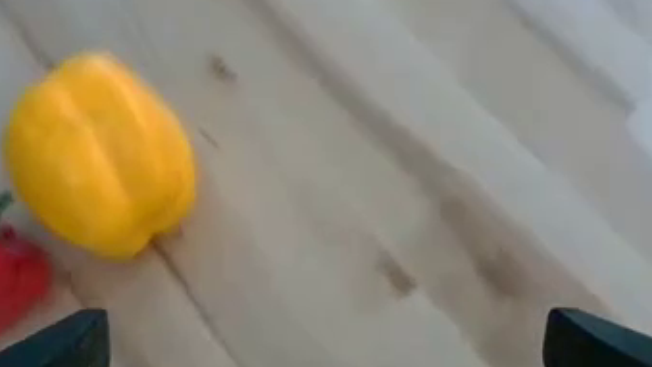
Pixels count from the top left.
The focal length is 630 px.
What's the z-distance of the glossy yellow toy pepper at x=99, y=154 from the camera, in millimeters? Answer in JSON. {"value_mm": 245}
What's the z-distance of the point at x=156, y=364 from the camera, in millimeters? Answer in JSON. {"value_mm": 277}
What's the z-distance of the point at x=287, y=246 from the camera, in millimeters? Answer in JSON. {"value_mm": 300}
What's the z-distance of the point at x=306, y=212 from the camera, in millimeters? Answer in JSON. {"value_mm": 307}
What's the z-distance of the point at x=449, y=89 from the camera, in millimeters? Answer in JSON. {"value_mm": 333}
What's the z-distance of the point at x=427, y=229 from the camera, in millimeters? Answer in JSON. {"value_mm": 303}
